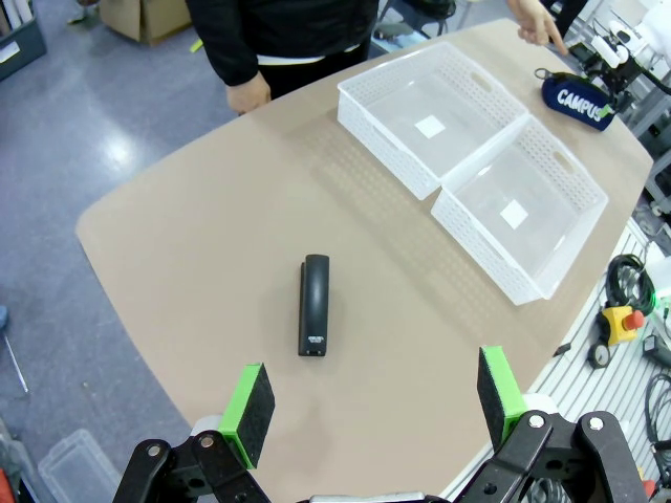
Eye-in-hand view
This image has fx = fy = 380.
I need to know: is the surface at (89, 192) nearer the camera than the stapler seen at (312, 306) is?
no
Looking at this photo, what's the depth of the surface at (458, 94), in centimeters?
roughly 67.5 centimeters
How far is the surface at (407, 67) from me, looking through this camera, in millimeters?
roughly 612 millimeters
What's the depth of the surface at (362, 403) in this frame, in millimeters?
roughly 435 millimeters
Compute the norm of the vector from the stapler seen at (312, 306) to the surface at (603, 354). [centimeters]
roughly 65.1 centimeters
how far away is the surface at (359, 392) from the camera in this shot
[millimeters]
roughly 440 millimeters
